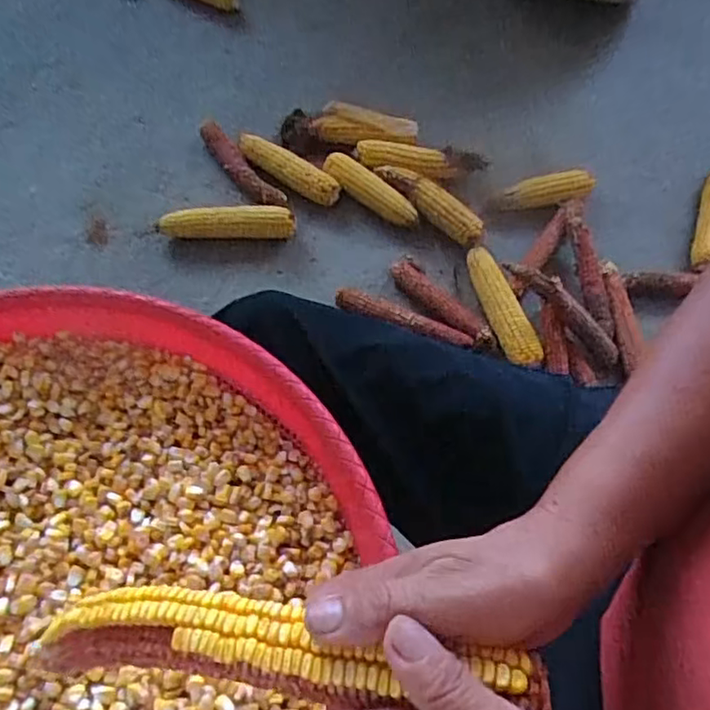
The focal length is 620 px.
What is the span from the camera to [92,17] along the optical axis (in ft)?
3.628

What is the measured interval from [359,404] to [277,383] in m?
0.079

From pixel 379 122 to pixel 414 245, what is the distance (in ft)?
0.738

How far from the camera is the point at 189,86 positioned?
1.158 m

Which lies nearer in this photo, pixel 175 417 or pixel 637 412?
pixel 637 412

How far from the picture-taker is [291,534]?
0.402 m

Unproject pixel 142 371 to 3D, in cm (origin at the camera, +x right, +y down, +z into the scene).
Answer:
(-15.4, 1.2, 44.9)

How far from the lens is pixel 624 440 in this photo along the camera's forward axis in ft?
0.980

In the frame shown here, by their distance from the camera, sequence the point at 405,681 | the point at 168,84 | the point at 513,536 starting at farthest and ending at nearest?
the point at 168,84 → the point at 513,536 → the point at 405,681

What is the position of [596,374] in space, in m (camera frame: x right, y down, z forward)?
(0.347, 0.029, 0.889)

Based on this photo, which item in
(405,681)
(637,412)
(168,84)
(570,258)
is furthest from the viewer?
(168,84)

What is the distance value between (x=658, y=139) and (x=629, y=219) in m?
0.464

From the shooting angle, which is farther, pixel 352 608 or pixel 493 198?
pixel 493 198

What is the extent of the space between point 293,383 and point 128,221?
2.462ft

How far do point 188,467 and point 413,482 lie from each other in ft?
0.557

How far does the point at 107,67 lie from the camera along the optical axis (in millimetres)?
1107

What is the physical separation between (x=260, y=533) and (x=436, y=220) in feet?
2.305

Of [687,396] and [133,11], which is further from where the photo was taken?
[133,11]

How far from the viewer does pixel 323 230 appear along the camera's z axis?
3.181ft

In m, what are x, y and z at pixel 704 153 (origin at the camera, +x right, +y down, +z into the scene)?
(0.776, -0.447, 1.373)

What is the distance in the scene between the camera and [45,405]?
0.441m

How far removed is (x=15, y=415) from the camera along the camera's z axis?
43.3 cm

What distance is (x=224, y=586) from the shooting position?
1.241 feet
